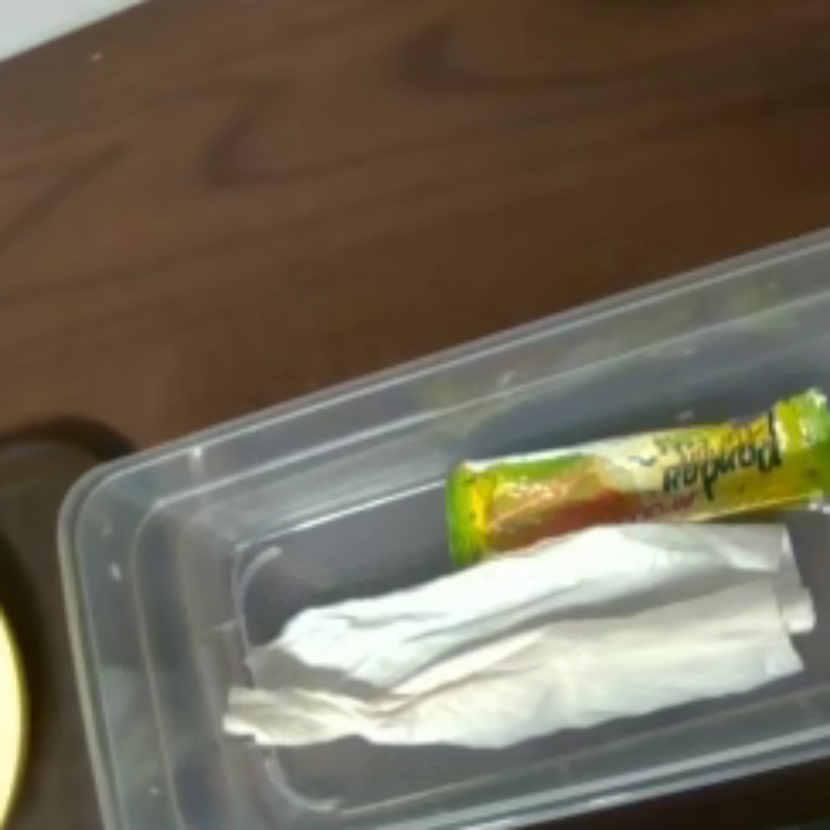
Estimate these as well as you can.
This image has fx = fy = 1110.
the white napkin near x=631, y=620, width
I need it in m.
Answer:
It's about 0.06m across.
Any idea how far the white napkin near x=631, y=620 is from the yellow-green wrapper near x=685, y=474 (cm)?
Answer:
They're about 5cm apart.
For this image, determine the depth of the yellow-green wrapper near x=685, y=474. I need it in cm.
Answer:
Depth: 37cm.
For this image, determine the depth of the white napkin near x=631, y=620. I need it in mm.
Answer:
The camera is 358mm from the white napkin near x=631, y=620.
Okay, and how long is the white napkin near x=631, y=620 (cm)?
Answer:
Somewhere around 20cm.
